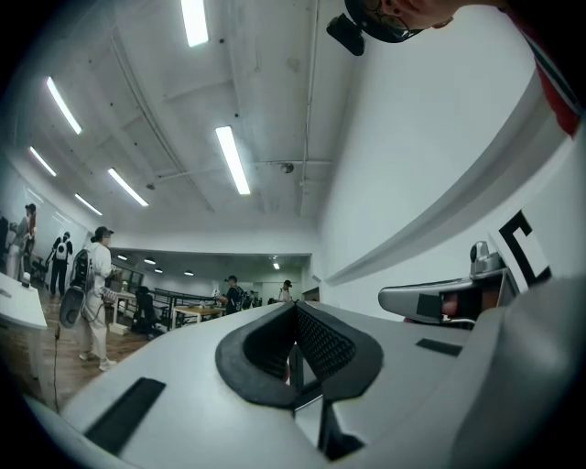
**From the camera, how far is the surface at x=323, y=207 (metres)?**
Approx. 2.7 m

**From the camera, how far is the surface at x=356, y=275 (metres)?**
Approx. 1.6 m

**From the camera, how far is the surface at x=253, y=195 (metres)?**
Approx. 3.0 m

